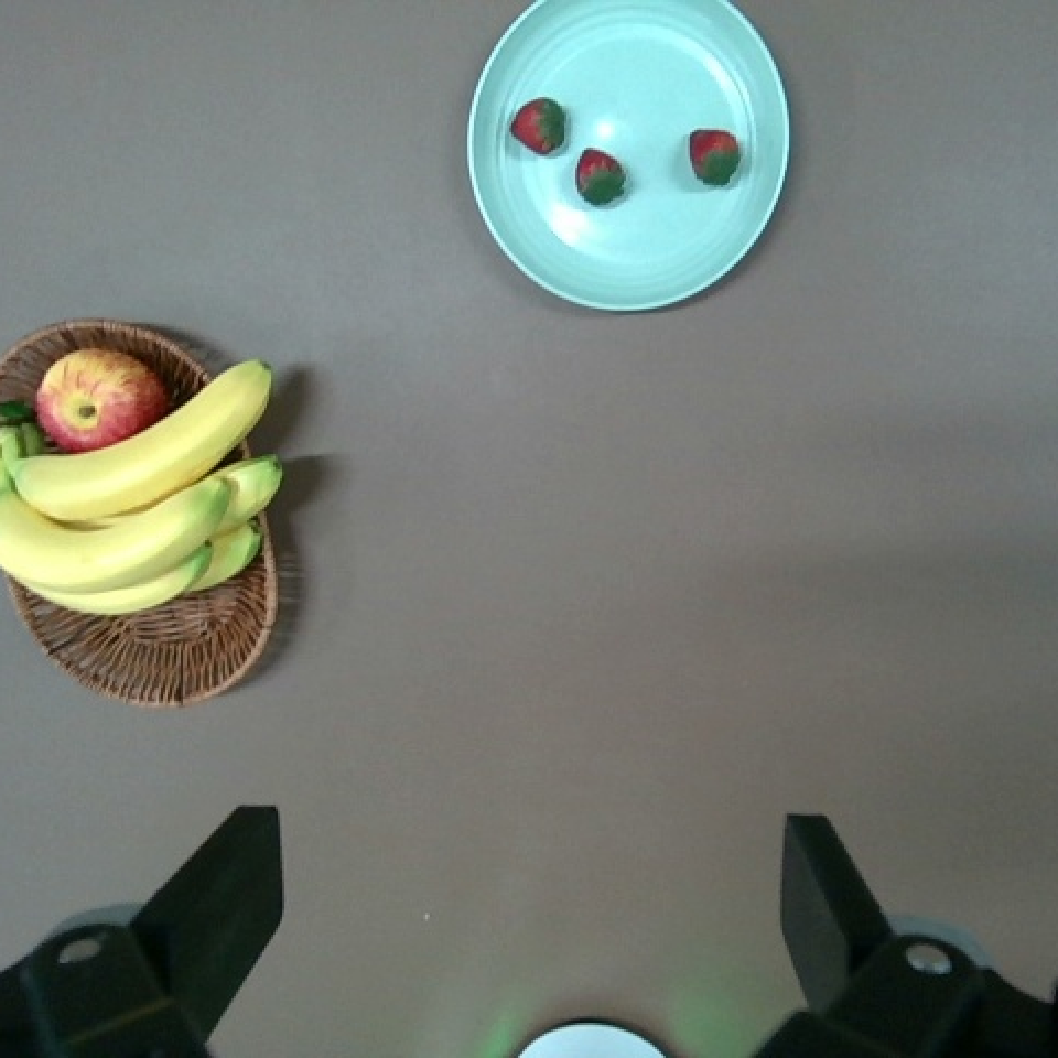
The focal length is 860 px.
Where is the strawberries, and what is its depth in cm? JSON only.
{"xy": [536, 124], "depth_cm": 51.9}
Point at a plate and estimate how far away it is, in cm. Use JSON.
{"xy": [635, 261], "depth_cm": 55.7}
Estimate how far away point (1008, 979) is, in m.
0.661
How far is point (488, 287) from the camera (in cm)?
57.4
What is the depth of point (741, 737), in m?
0.633
